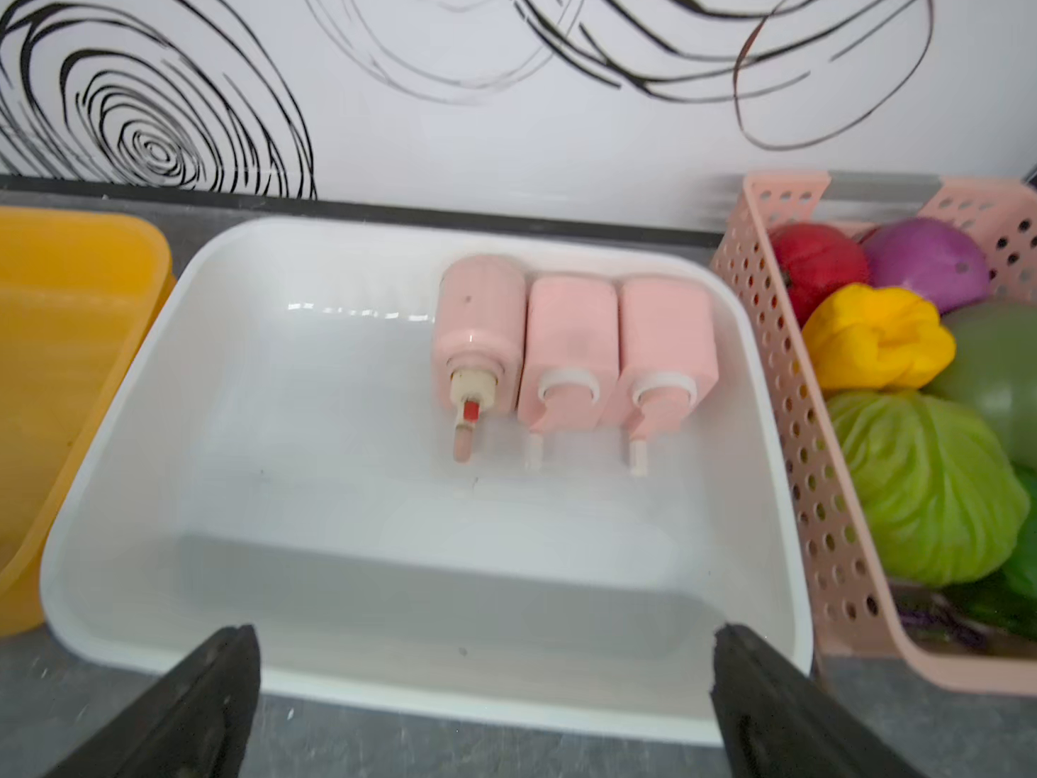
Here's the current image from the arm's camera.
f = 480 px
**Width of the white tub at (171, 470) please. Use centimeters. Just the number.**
35.3

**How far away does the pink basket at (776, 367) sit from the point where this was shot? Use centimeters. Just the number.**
29.0

